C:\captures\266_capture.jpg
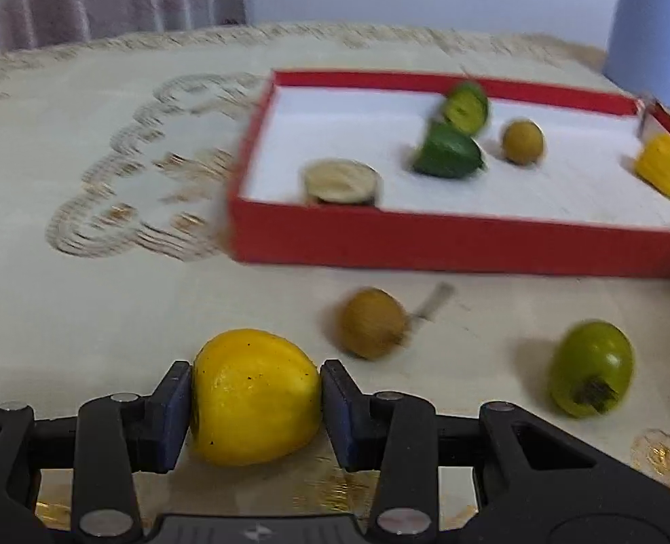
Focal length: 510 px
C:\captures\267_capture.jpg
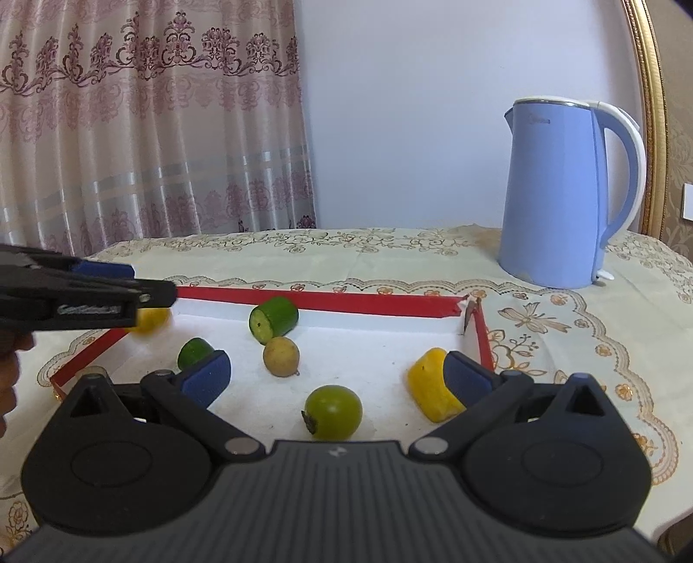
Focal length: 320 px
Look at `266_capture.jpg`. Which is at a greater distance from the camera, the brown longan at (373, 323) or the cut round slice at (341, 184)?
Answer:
the cut round slice
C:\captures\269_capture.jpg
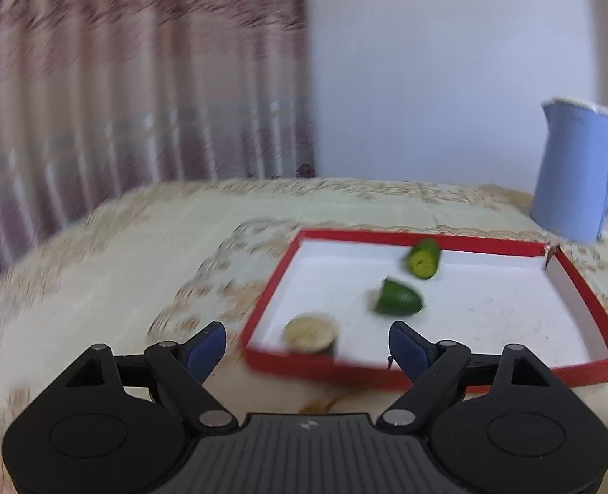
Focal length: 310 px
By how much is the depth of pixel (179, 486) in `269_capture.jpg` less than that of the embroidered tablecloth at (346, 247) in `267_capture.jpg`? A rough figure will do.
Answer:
19 in
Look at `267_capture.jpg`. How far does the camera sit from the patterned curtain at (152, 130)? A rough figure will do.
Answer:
approximately 34 in
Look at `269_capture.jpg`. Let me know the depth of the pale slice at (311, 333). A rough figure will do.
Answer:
approximately 8 in
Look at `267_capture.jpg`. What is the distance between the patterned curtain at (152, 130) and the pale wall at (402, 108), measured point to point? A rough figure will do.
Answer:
approximately 34 in
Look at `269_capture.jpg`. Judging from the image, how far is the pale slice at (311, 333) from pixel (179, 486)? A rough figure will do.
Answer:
approximately 7 in
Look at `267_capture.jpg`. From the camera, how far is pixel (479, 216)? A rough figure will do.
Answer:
approximately 41 in
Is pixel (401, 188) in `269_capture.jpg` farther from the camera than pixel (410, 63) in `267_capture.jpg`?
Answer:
no
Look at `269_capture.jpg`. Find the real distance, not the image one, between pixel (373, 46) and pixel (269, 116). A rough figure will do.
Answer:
approximately 20 in
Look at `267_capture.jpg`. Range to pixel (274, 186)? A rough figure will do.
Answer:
approximately 50 in
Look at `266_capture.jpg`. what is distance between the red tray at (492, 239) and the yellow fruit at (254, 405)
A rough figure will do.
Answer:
approximately 5 in
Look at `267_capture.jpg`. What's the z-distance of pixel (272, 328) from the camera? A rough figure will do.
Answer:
approximately 11 in
